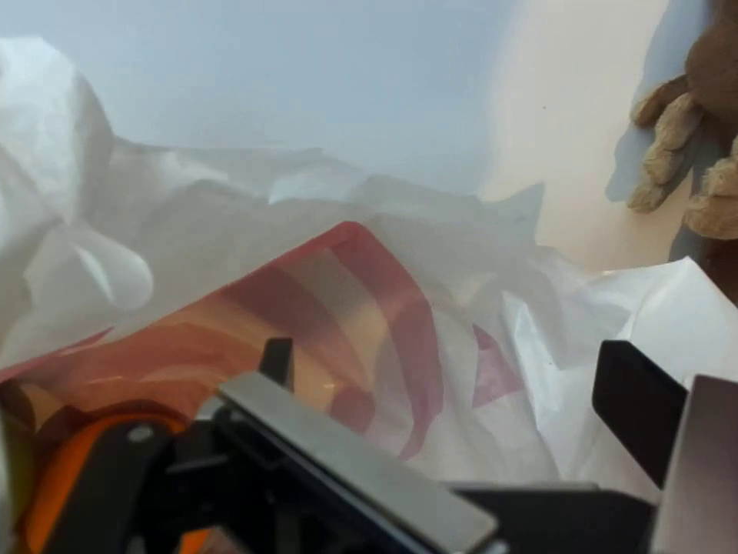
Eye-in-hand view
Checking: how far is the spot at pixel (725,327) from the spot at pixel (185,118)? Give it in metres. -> Straight line: 0.197 metres.
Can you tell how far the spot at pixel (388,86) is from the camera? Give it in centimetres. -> The spot at pixel (388,86) sits about 22.3 centimetres away.
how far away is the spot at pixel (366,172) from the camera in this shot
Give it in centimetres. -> Looks like 23.7 centimetres.
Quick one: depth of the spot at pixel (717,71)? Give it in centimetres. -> 22.7 centimetres.
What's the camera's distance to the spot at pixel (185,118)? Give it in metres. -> I'd estimate 0.206 metres.
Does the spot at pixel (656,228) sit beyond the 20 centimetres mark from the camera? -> yes
